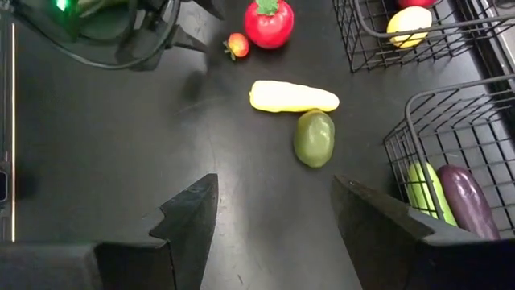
1. If the eggplant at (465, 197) swapped spots with whatever lies at the centre of the frame, would the centre item head left or right? Return JSON.
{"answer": "right"}
2. A hand sweeping in sideways from the left side of the frame would come level with which one first, the eggplant or the green avocado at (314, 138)? Return JSON.
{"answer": "the green avocado"}
3. Calling sorted(objects, key=lambda o: o.y) on pixel coordinates with y pointing down, which is last, the green avocado or the eggplant? Return JSON.
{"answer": "the eggplant"}
4. A scanner reads this picture one horizontal line at a time, beginning with the bottom line. Which of the eggplant or the green avocado does it reach first? Return JSON.
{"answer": "the eggplant"}
